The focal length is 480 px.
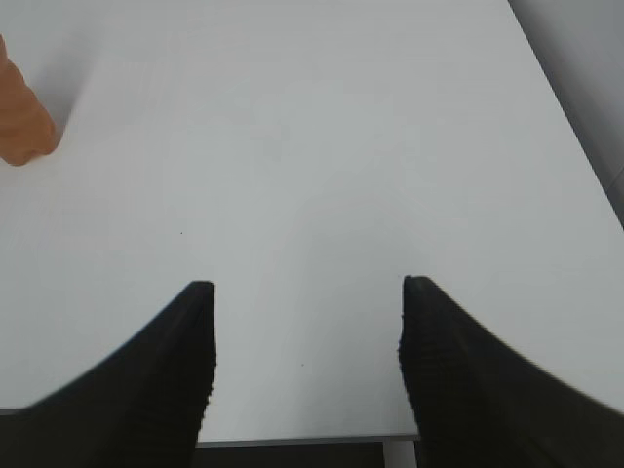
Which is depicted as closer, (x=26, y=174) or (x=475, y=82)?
(x=26, y=174)

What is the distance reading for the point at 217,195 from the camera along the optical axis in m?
0.432

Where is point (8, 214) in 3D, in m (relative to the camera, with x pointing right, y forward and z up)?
(-0.267, 0.421, 0.001)

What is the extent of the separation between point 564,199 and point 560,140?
0.075 meters

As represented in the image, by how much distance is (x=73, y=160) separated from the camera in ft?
1.506

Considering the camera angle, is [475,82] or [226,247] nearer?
[226,247]

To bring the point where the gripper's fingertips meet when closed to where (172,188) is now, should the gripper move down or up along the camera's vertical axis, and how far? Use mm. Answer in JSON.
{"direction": "up", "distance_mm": 51}

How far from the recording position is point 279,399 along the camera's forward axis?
32.6 centimetres

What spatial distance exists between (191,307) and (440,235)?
33.1cm

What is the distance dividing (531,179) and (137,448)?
0.437 metres

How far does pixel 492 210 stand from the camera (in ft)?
1.374

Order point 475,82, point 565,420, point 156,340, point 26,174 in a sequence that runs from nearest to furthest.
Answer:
point 565,420
point 156,340
point 26,174
point 475,82

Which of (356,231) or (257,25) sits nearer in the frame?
(356,231)

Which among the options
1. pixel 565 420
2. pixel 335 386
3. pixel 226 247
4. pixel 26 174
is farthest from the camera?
pixel 26 174

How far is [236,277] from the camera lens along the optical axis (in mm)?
382

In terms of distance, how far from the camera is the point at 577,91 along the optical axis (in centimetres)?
53.3

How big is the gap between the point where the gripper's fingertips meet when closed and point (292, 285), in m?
0.258

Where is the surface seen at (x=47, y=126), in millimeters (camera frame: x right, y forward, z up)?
(-243, 440, 82)

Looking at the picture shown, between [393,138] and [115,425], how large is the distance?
0.435m

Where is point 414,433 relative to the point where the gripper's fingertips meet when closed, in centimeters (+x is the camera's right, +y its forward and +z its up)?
(6.7, 19.3, -11.6)

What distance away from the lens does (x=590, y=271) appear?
382 mm

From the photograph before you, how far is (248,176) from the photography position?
1.460ft

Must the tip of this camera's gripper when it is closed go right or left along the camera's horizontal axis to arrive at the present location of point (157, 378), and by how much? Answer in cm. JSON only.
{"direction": "left", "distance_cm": 2.4}

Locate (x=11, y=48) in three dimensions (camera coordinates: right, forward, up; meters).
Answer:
(-0.358, 0.569, 0.199)

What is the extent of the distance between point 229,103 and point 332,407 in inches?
12.79

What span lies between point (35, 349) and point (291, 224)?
21.1 centimetres

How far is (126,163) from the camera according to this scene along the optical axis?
0.457m
